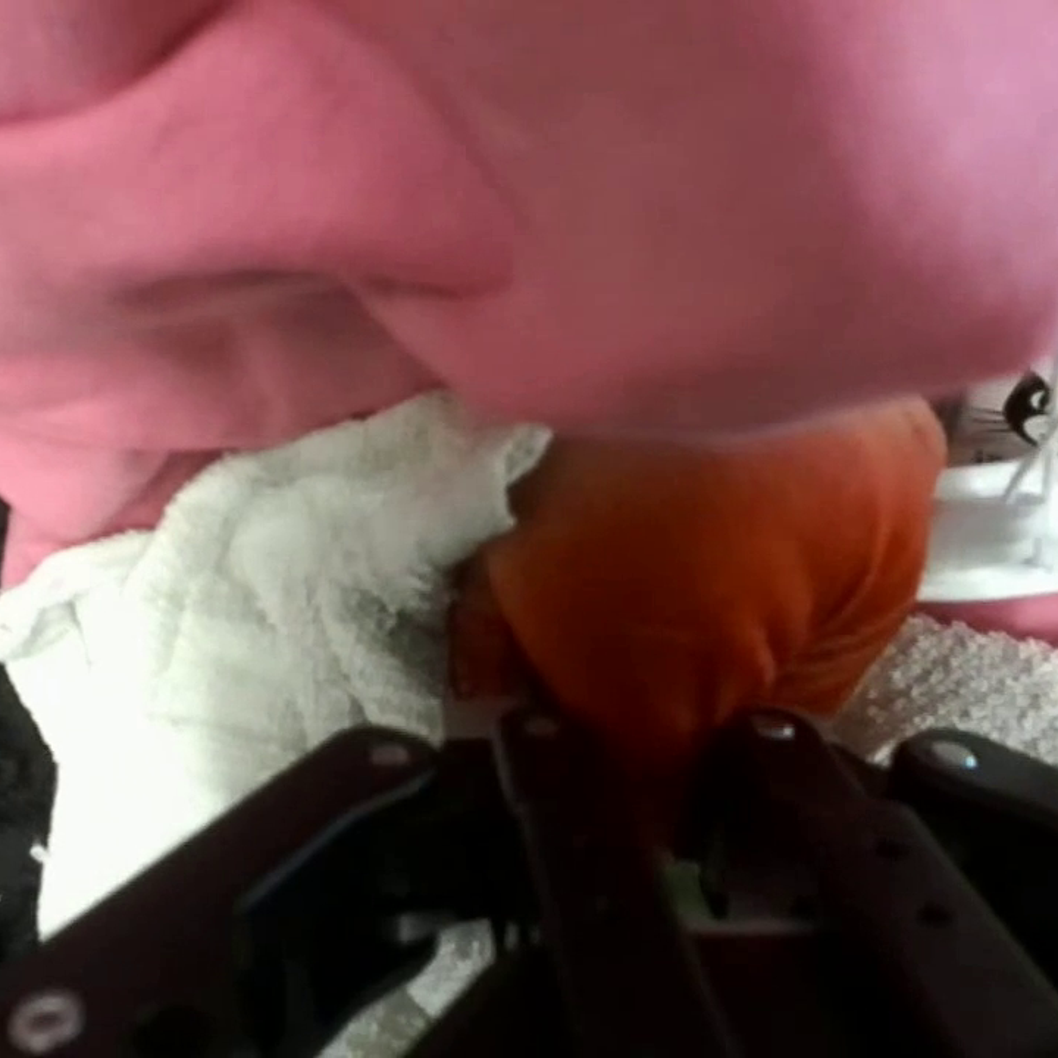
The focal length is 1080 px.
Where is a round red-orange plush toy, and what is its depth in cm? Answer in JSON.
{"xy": [698, 578], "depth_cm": 12.9}
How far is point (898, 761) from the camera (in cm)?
12.6
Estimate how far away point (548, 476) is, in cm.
13.7
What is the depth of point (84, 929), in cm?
9.3
